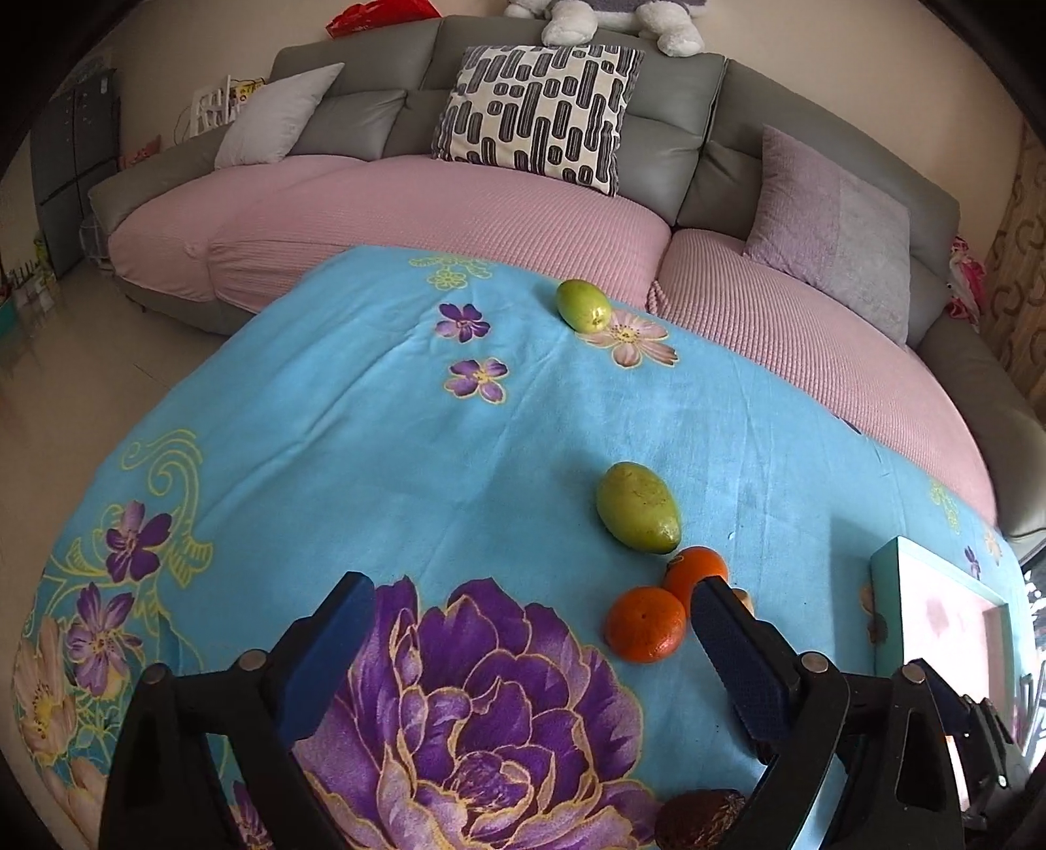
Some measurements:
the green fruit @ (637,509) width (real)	37 mm
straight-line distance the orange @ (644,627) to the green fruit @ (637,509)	58 mm
